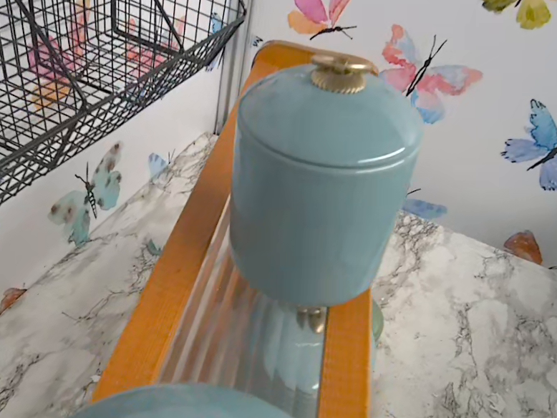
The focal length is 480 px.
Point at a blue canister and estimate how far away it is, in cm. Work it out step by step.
Position in the image: (327, 135)
Edge pixels: (232, 174), (407, 186)
Size in the image = sqrt((407 - 232)**2 + (186 - 174)**2) = 175 px
Real size ~ 7.1 cm
Depth = focal length * real size / size in the image = 480 * 7.1 / 175 = 19.5 cm
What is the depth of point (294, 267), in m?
0.210
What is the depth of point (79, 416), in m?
0.088
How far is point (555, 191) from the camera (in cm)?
74.5
